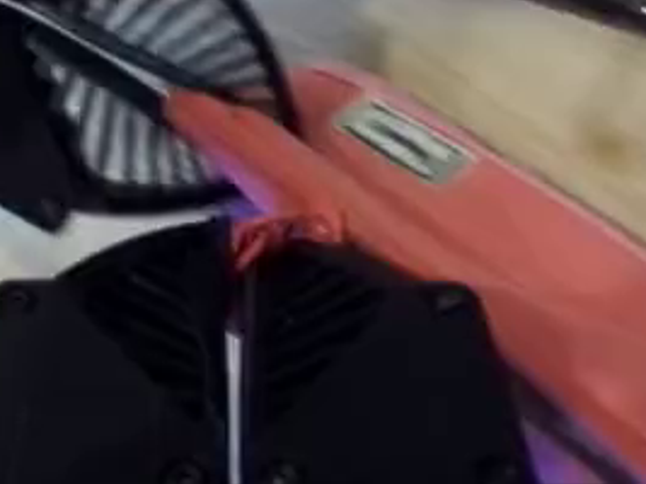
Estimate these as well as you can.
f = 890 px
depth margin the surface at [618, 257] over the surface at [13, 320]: 8.5 cm
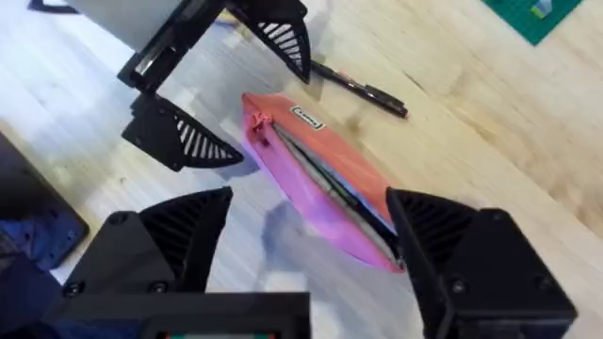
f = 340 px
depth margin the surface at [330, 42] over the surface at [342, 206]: 9.5 cm
